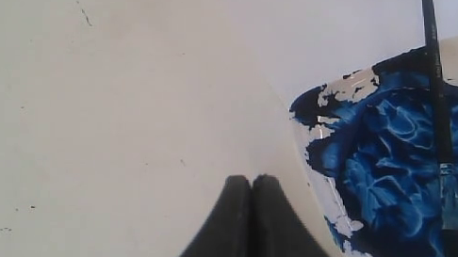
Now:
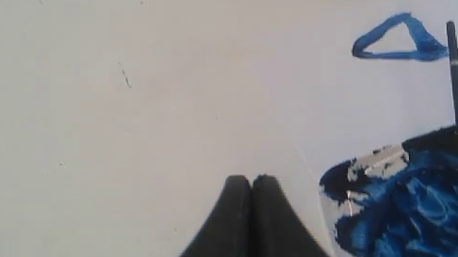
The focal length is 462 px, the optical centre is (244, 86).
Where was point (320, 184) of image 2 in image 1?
[291, 110]
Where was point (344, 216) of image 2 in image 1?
[315, 139]
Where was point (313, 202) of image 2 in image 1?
[284, 130]
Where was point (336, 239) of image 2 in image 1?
[308, 161]
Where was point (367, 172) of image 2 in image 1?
[337, 97]
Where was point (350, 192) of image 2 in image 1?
[320, 117]
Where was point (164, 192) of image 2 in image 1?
[135, 128]
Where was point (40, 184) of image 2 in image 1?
[7, 127]
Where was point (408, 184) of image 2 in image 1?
[378, 106]
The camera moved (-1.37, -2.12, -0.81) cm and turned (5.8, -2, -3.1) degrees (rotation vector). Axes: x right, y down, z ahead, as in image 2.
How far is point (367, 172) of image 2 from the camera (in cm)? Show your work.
Match in image 1: (337, 97)
Lens distortion: small
With the camera's turn undone = (337, 97) rotated by (-5.8, 2, 3.1) degrees = (353, 150)
Parallax in y = 150 - 172 = -22 px
Pixels from centre = 150 - 86 = 64 px
Depth = (focal length · move down - pixels from centre · move ahead) / parallax = (462 · (-2.12) - 64 · (-0.81)) / (-22) = (-979.44 - (-51.84)) / (-22) = -927.6 / (-22) = 42.2 cm
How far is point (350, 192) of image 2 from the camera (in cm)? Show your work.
Match in image 1: (320, 117)
Lens distortion: small
With the camera's turn undone = (320, 117) rotated by (-5.8, 2, 3.1) degrees = (335, 169)
Parallax in y = 169 - 192 = -23 px
Pixels from centre = 169 - 86 = 83 px
Depth = (focal length · move down - pixels from centre · move ahead) / parallax = (462 · (-2.12) - 83 · (-0.81)) / (-23) = (-979.44 - (-67.23)) / (-23) = -912.21 / (-23) = 39.7 cm
